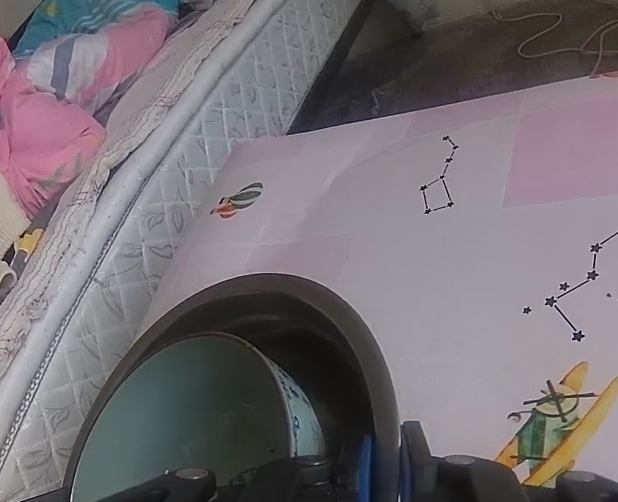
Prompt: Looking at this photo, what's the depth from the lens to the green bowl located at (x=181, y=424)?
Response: 19.5 cm.

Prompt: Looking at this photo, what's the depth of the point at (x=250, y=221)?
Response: 46.6 cm.

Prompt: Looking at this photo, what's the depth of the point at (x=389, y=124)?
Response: 45.8 cm.

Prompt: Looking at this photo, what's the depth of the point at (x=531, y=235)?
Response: 28.6 cm.

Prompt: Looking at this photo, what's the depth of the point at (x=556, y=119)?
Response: 33.7 cm.

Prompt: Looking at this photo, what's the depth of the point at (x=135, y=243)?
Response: 77.3 cm.

